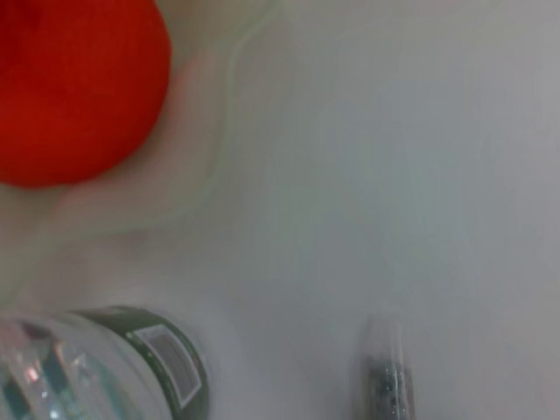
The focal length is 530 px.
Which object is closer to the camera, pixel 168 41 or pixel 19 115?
pixel 19 115

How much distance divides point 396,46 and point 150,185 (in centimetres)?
11.0

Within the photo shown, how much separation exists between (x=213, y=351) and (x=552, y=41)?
0.176 meters

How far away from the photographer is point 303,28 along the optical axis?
0.698ft

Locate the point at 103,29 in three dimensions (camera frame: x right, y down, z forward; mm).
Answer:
(-55, -59, 174)

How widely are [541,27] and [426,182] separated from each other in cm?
7.7

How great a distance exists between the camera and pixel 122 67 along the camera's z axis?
17.9 cm

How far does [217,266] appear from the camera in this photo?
19.9 cm

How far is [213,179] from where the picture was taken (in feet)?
0.668

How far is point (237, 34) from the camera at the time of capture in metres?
0.212

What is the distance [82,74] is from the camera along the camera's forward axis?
17.2 cm

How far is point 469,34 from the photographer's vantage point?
0.690 ft

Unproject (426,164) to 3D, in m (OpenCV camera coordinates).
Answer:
(0.058, -0.018, 0.203)

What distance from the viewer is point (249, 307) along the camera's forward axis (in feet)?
0.643

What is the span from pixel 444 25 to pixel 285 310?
0.127 metres

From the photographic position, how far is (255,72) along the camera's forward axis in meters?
0.210

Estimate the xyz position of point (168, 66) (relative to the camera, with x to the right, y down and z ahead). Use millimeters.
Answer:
(-40, -55, 201)

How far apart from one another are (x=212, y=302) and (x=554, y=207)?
0.430 feet

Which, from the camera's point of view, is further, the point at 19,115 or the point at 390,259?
the point at 390,259

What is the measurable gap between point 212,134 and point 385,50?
7.5 cm
